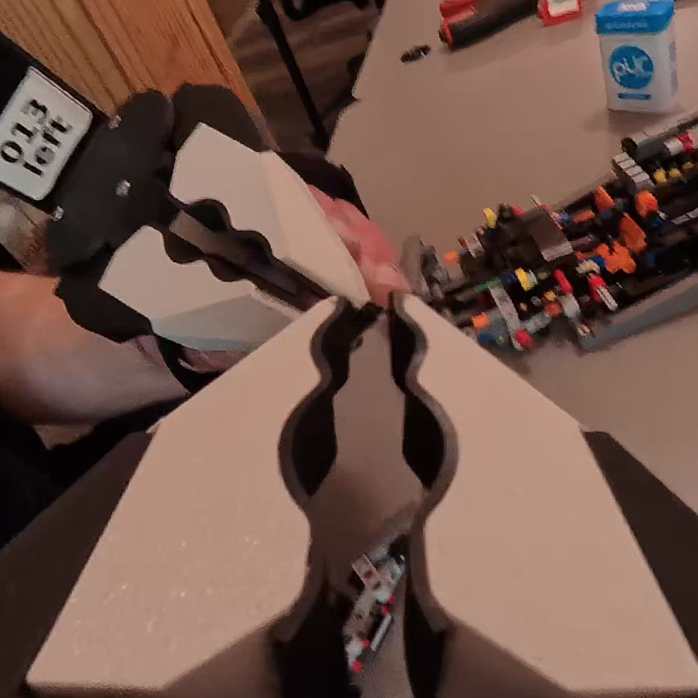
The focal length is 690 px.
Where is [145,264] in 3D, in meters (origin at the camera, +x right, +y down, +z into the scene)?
(-0.061, -0.025, 0.210)

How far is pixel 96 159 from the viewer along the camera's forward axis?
255mm

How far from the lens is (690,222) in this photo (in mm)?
369

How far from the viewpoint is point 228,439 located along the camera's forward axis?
93 mm

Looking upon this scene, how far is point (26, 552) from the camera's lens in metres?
0.077

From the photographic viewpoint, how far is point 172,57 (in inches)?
26.06

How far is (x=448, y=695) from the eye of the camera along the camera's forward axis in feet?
0.240

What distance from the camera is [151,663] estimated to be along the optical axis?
0.065 meters

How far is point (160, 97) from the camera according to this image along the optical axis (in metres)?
0.242

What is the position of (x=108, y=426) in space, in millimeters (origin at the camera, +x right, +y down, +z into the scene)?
(-167, 54, 485)

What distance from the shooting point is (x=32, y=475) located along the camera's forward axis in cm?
40.8
